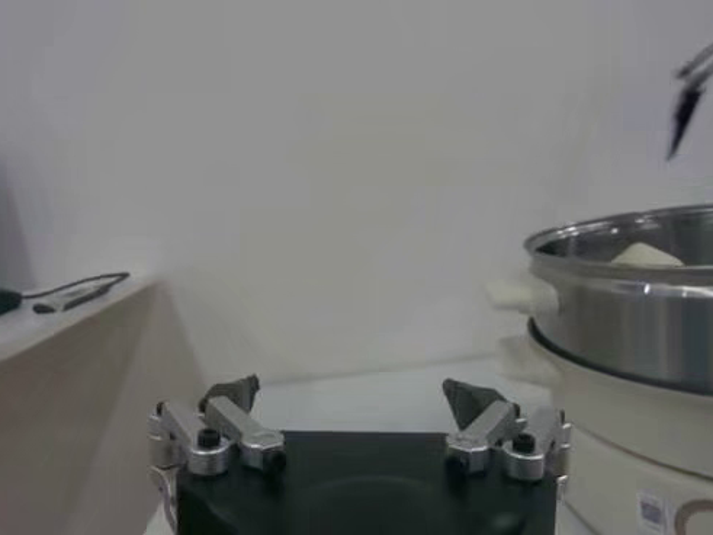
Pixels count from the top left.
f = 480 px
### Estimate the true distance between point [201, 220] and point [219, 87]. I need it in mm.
The distance is about 195 millimetres.

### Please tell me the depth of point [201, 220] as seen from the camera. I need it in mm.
Close to 715 millimetres.

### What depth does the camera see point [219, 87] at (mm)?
Looks like 684 millimetres.

